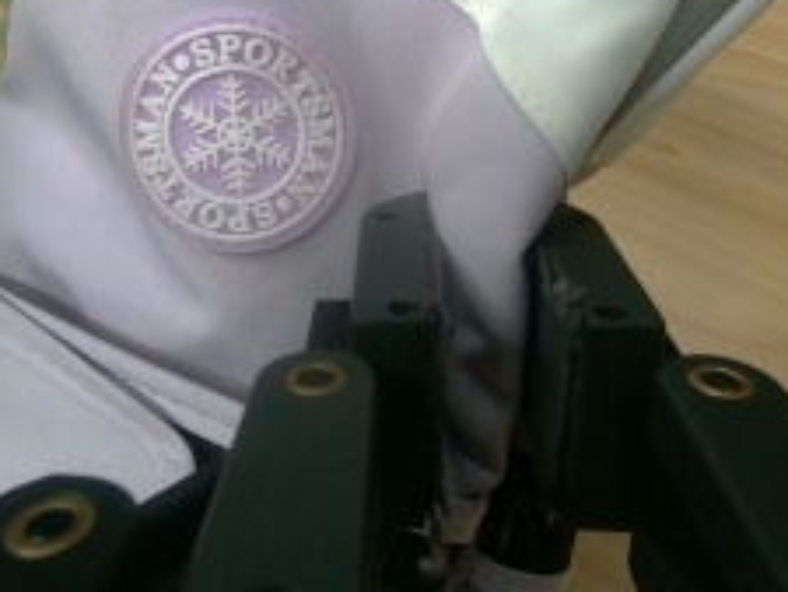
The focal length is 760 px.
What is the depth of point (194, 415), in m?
0.102
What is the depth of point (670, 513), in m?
0.072
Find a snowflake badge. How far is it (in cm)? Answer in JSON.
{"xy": [236, 131], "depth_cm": 9.9}
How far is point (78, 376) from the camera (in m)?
0.103
